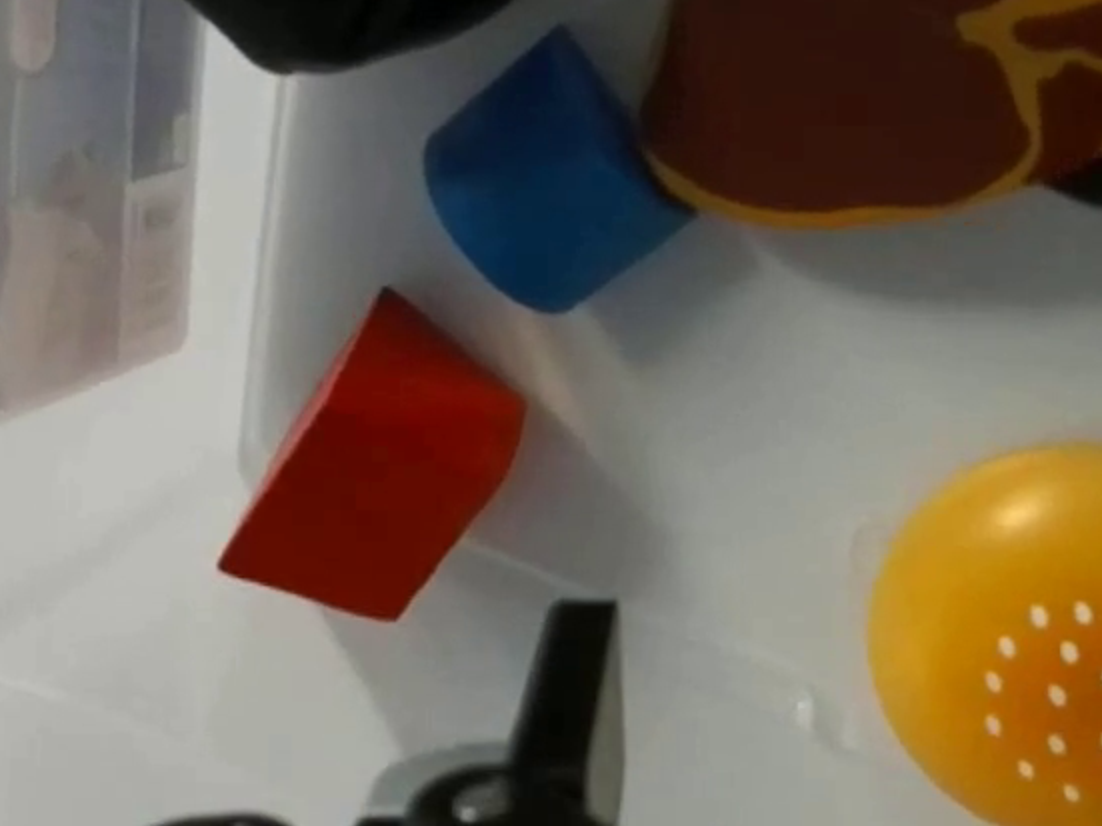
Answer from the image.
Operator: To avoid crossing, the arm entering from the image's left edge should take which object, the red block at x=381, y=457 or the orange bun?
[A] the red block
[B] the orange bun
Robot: A
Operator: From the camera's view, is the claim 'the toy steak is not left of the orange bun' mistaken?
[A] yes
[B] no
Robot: A
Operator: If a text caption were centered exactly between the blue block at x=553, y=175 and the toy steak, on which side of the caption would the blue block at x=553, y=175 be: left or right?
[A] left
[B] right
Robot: A
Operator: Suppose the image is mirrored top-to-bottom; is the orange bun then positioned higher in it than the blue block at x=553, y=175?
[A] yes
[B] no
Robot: A
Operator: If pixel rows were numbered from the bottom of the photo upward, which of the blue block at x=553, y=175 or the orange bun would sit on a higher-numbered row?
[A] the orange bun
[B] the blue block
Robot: B
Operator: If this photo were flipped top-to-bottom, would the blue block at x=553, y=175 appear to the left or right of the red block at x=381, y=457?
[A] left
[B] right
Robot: B
